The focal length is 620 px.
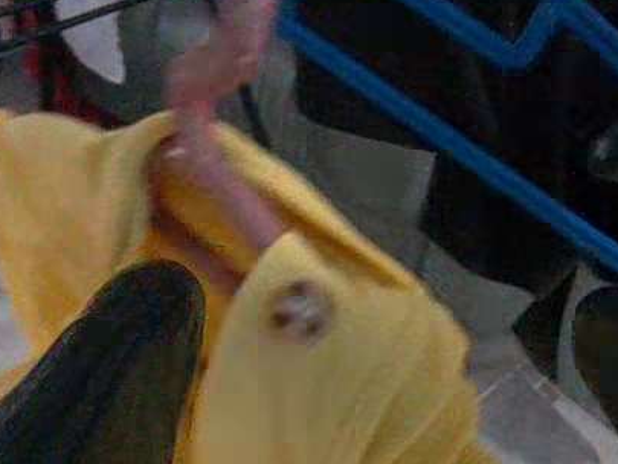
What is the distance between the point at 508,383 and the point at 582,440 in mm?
132

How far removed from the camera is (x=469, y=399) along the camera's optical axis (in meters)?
0.120

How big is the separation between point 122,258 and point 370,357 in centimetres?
4.5

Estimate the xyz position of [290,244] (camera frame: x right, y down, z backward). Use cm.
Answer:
(-0.3, 0.2, -10.2)

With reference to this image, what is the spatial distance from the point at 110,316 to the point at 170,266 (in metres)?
0.019

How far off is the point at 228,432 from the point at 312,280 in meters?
0.029

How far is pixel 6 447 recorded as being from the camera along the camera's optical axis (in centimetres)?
6.1

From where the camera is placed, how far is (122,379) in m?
0.071

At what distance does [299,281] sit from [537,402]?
91.3 centimetres

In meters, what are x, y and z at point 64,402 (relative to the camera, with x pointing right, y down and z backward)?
(-0.025, 0.018, -0.066)

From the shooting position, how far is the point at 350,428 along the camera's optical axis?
104 millimetres

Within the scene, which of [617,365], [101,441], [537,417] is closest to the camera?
[101,441]

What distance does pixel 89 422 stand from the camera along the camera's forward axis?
65mm

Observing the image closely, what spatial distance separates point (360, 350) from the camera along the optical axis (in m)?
0.102

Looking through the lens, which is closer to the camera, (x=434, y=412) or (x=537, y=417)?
(x=434, y=412)

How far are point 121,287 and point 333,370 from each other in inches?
1.44

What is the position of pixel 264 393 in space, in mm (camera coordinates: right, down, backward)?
(-7, 26, -102)

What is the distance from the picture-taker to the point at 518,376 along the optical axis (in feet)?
3.062

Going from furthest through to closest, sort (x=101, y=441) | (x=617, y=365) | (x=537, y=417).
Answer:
(x=537, y=417), (x=617, y=365), (x=101, y=441)

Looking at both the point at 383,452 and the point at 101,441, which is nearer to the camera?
the point at 101,441

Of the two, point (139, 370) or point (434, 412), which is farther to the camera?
point (434, 412)

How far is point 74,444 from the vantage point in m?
0.062

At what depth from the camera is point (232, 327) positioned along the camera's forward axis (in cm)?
10.0
